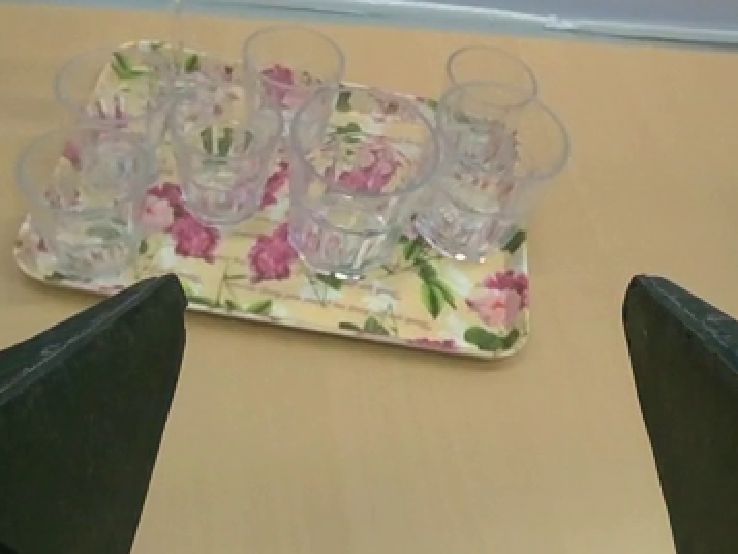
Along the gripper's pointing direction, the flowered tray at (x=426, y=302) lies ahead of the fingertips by 7.2in.
